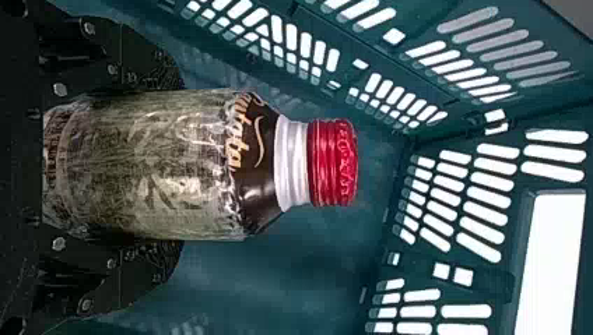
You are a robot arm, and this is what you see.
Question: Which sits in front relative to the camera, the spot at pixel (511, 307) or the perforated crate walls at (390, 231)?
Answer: The spot at pixel (511, 307)

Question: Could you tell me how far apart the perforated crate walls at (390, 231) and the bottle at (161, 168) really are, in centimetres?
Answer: 27.0 cm

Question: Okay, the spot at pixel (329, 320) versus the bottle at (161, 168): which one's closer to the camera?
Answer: The bottle at (161, 168)

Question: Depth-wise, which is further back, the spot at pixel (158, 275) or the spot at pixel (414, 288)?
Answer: The spot at pixel (414, 288)

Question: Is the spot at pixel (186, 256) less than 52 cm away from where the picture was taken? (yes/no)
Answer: Yes

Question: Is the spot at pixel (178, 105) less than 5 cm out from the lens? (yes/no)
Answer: No

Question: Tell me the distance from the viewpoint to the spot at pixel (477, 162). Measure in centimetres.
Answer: 26.6 cm

